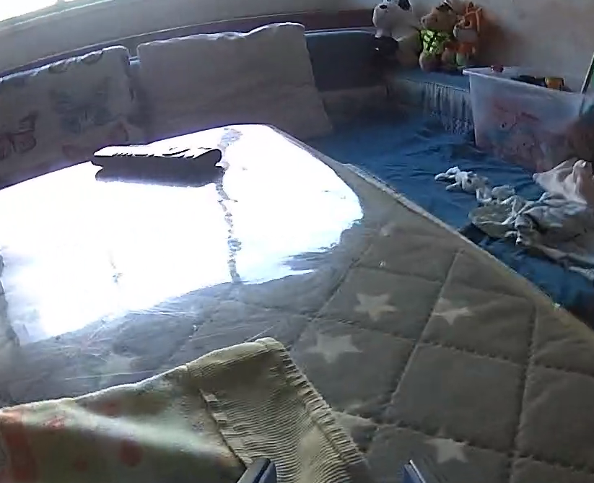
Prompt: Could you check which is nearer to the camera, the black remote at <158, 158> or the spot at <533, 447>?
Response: Going with the spot at <533, 447>.

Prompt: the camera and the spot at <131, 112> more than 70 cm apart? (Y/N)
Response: Y

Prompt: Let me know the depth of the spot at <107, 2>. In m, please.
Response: Close to 2.296 m.

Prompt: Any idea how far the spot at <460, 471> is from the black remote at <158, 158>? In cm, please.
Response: About 43.5 cm.

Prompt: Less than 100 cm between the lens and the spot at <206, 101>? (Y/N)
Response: N

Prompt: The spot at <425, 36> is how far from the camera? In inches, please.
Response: The depth is 73.7 in.

